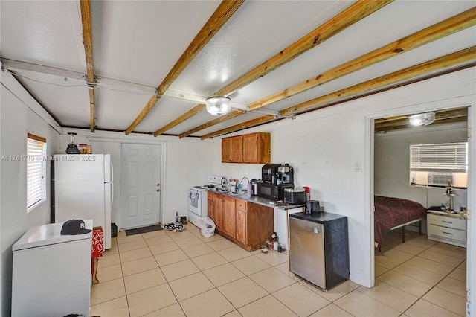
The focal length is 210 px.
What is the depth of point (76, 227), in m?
2.14
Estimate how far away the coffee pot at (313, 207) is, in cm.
306.6
